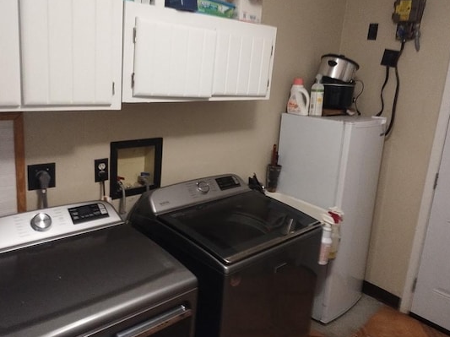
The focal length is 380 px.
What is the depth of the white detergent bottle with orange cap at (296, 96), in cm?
241.6
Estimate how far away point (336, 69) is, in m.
2.488
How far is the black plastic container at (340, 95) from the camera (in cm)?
251.8
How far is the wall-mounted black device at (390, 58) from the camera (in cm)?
260.4
